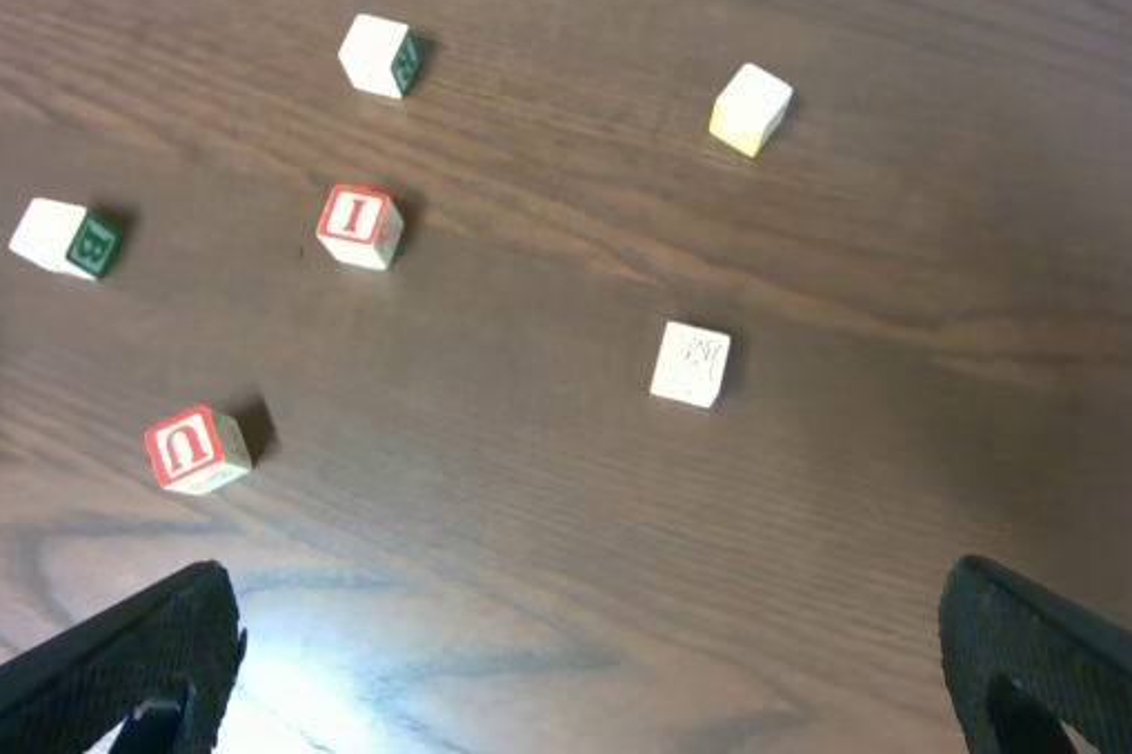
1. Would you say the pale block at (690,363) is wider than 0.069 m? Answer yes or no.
no
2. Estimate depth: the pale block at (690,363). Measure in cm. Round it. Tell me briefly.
The camera sees the pale block at (690,363) at a depth of 33 cm.
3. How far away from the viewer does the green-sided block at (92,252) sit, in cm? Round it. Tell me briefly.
The camera sees the green-sided block at (92,252) at a depth of 38 cm.
